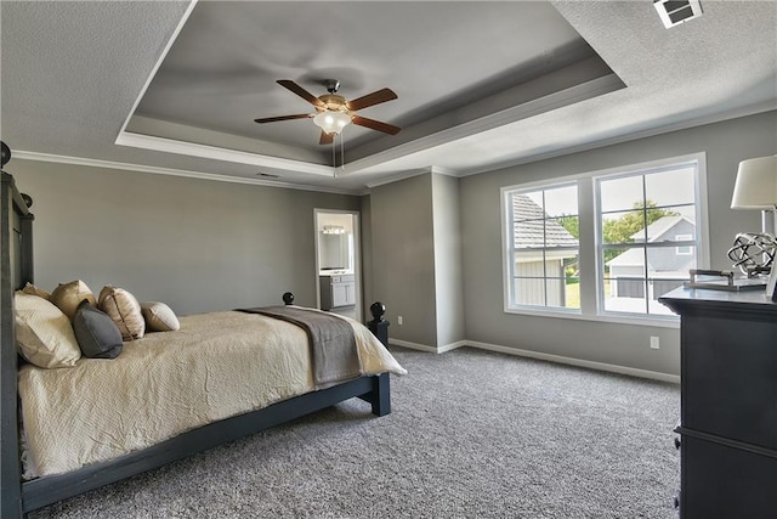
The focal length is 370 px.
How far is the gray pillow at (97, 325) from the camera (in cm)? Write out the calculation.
Endpoints: (86, 299), (86, 358)
Real size ~ 30.6 cm
Size in the image = 358 - 299 = 59 px
Distance = focal length * real size / size in the image = 370 * 30.6 / 59 = 191.9 cm
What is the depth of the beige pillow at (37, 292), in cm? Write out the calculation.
Endpoints: (24, 286), (49, 298)
Real size ~ 17.4 cm
Size in the image = sqrt((49 - 24)**2 + (298 - 286)**2) = 28 px
Distance = focal length * real size / size in the image = 370 * 17.4 / 28 = 229.9 cm
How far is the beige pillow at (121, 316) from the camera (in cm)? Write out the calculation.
Endpoints: (104, 286), (143, 336)
Real size ~ 39.4 cm
Size in the image = sqrt((143 - 104)**2 + (336 - 286)**2) = 63 px
Distance = focal length * real size / size in the image = 370 * 39.4 / 63 = 231.4 cm
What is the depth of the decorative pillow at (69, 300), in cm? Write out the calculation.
Endpoints: (49, 298), (96, 302)
Real size ~ 28.3 cm
Size in the image = sqrt((96 - 49)**2 + (302 - 298)**2) = 47 px
Distance = focal length * real size / size in the image = 370 * 28.3 / 47 = 222.8 cm
